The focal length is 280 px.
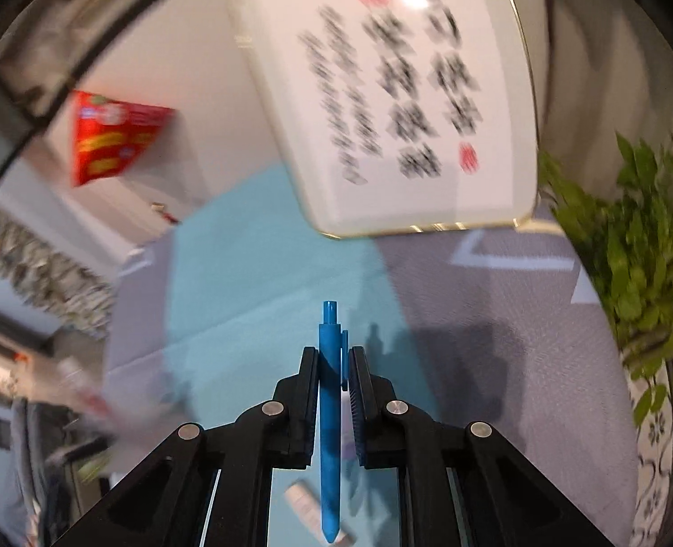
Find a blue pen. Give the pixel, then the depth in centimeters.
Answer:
[330,408], 10.9 centimeters

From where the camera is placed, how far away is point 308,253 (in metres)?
0.247

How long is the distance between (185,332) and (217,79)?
0.407 meters

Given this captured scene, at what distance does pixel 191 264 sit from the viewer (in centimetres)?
30.7

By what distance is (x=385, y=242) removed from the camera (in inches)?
8.85

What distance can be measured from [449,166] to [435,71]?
69 millimetres

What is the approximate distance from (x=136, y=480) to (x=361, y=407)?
7.0 cm

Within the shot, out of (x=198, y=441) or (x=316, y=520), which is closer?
(x=198, y=441)

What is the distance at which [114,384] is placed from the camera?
27.4 cm

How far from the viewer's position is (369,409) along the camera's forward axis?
76mm

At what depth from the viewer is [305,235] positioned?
25.8 cm

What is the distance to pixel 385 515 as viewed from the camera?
5.14 inches

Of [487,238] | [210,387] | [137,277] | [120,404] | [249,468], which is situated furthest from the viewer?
[137,277]

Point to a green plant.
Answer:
(638, 281)

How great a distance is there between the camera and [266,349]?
0.719 ft

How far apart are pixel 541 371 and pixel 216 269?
316 millimetres

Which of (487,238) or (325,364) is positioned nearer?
(325,364)

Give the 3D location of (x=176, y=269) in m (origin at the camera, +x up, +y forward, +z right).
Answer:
(0.006, 0.315, -0.207)

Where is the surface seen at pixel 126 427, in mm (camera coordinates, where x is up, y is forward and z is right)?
(-195, 234, -270)
